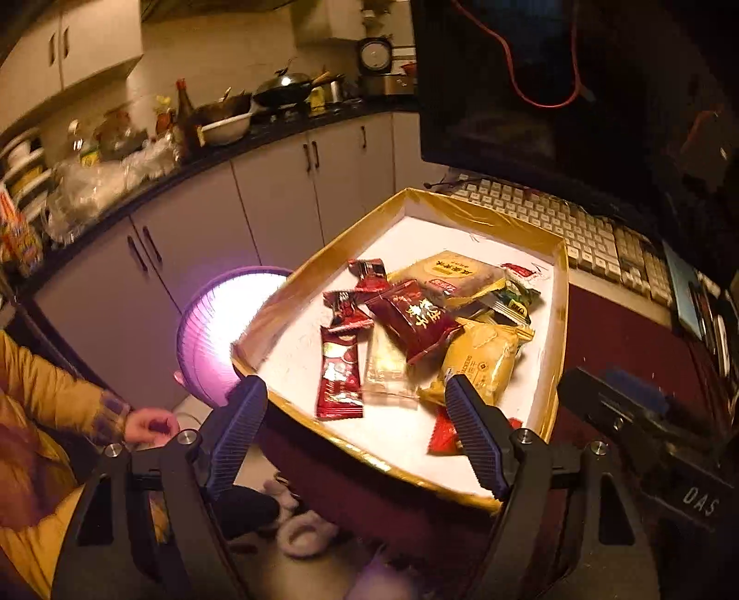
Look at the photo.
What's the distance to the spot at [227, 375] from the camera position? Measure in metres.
0.602m or so.
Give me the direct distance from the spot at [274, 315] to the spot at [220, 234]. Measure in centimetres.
Best guess: 80.9cm.
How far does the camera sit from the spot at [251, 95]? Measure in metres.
Its depth is about 0.932m.
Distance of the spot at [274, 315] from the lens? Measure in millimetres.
About 237mm.
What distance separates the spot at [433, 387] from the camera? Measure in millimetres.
About 192mm from the camera.
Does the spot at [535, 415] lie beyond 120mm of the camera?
Yep.
